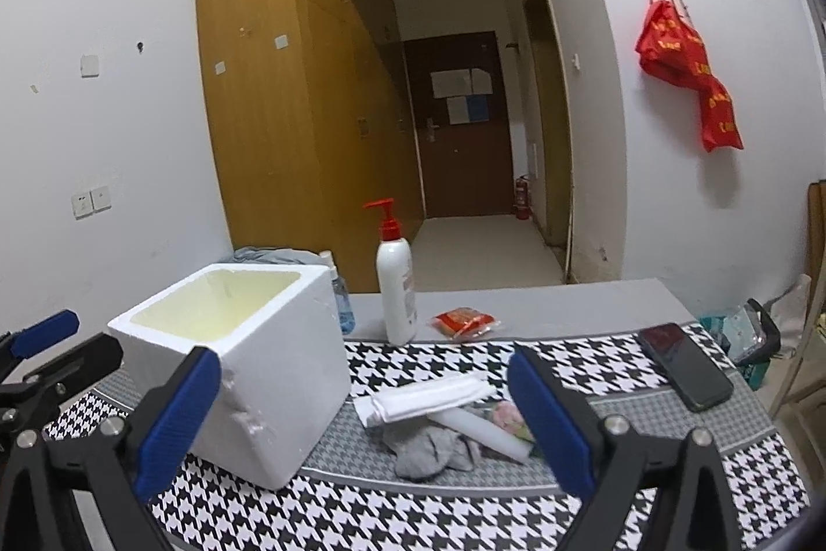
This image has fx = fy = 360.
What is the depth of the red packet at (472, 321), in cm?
51.2
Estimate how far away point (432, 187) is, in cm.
393.0
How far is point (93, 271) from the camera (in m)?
1.02
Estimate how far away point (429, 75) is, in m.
3.51
